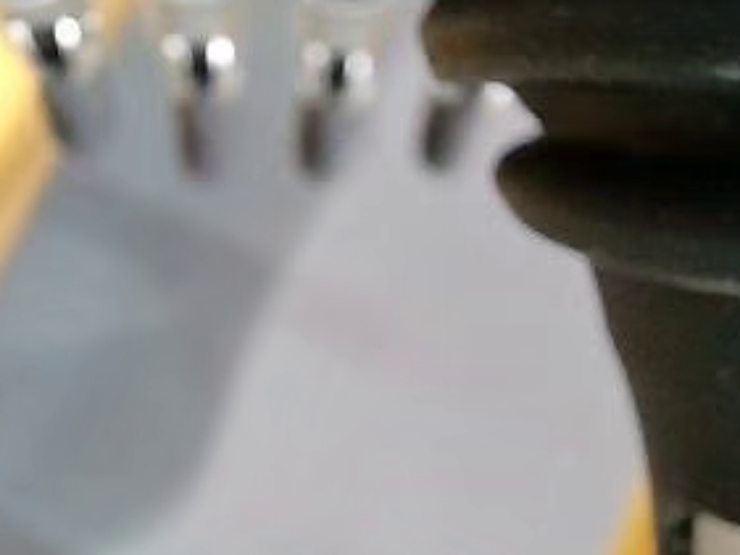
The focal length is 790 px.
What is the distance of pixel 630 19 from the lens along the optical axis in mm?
60

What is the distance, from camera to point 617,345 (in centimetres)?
9.1

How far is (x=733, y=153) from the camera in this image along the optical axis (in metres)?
0.062

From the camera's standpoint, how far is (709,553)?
9.1 cm

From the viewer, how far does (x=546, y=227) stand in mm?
77
